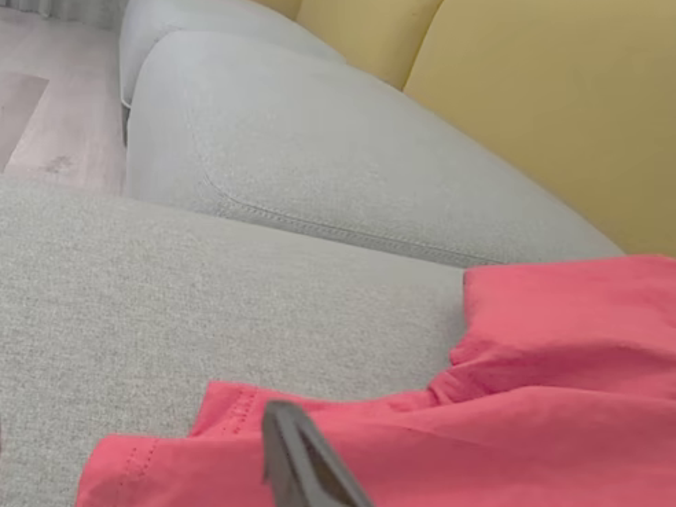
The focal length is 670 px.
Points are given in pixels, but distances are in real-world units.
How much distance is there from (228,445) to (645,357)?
0.612ft

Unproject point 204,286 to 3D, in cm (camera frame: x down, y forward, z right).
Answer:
(1.6, 35.0, -6.8)

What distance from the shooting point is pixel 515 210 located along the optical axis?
86.6 centimetres

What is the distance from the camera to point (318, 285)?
405mm

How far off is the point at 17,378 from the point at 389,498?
0.459 feet

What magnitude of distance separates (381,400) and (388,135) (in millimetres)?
720

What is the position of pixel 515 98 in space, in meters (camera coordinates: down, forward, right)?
(-0.259, 1.348, 0.288)

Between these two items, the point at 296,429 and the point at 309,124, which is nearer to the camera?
the point at 296,429

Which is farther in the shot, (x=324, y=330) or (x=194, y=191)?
(x=194, y=191)

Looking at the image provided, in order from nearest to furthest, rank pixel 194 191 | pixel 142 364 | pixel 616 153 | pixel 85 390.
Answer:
1. pixel 85 390
2. pixel 142 364
3. pixel 194 191
4. pixel 616 153

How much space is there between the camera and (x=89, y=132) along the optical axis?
1.857 metres

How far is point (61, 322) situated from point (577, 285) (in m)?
0.250

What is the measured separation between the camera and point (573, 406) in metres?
0.263

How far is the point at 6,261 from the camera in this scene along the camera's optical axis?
304mm

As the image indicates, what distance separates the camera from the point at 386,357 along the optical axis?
34.7cm

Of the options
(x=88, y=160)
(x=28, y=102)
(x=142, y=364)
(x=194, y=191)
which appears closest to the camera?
(x=142, y=364)

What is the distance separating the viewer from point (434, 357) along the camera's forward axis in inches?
14.38

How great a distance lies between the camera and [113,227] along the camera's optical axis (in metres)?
0.389

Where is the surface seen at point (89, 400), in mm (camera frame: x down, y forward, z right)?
(54, 237, -91)

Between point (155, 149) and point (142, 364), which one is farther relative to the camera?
point (155, 149)

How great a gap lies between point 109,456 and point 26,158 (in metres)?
1.514

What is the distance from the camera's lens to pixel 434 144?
40.35 inches

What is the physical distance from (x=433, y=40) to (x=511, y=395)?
5.115 feet
